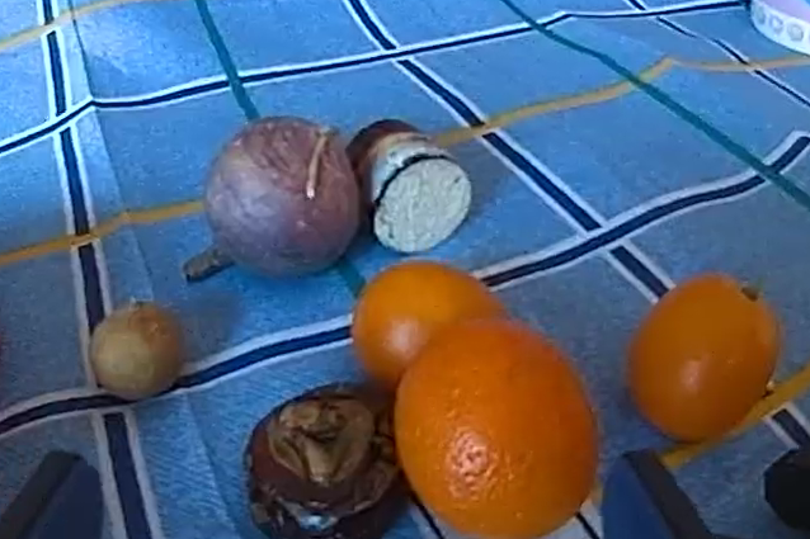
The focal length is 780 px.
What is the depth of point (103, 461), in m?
0.18
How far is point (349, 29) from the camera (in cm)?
37.1
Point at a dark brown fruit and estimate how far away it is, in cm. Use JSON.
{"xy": [326, 467], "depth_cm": 15.4}
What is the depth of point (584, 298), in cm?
21.7
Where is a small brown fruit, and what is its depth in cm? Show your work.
Position in the image: (135, 346)
Edges: (135, 301), (135, 400)
Size in the image = 400 - 301 = 99 px
True size ~ 2.5 cm
Depth = focal length * true size / size in the image = 780 * 2.5 / 99 = 19.7 cm
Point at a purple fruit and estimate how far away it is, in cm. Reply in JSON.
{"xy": [276, 195], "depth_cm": 20.8}
